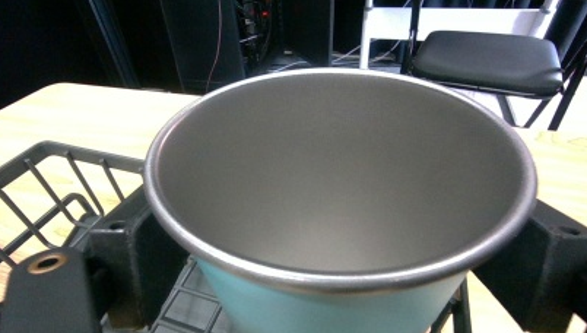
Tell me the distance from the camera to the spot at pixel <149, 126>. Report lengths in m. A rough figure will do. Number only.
0.4
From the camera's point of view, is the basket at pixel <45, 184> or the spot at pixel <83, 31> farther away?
spot at pixel <83, 31>
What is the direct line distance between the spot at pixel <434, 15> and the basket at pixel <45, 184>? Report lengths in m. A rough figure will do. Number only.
1.7
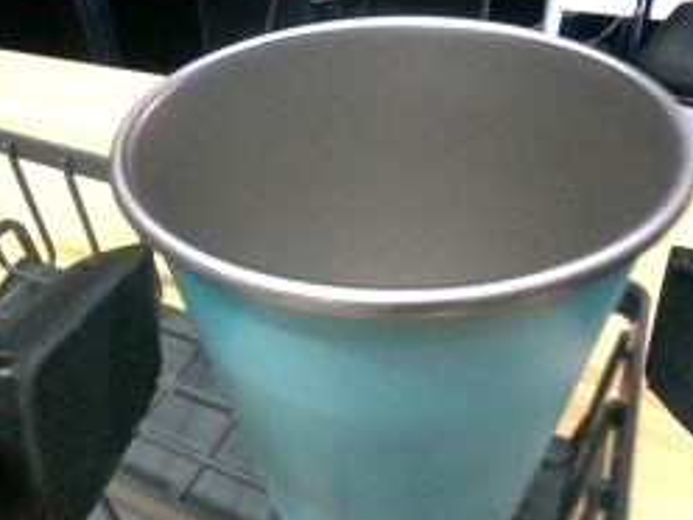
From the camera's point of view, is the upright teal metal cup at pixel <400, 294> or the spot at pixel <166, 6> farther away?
spot at pixel <166, 6>
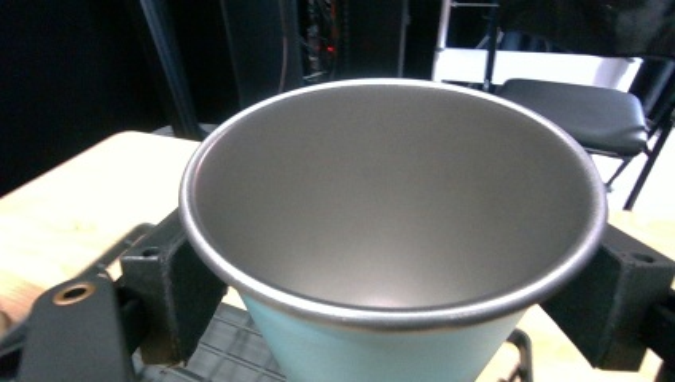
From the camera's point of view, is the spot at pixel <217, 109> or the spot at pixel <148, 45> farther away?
spot at pixel <217, 109>
